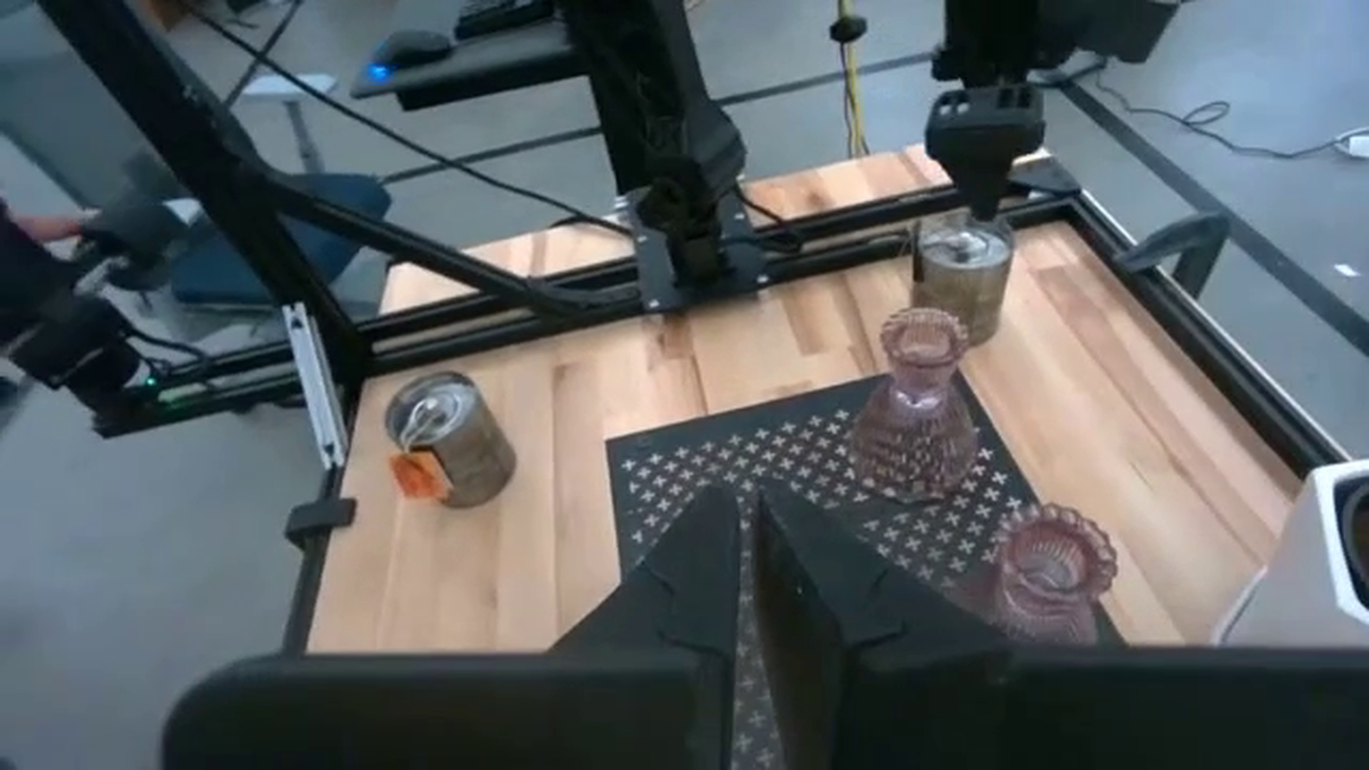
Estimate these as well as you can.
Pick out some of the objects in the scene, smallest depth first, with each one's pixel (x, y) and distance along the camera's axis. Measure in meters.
pink glass vase: [1049, 572], 0.246 m
pink glass vase: [916, 435], 0.350 m
black patterned mat: [801, 441], 0.401 m
black computer mouse: [403, 50], 1.088 m
blue chair: [210, 272], 1.700 m

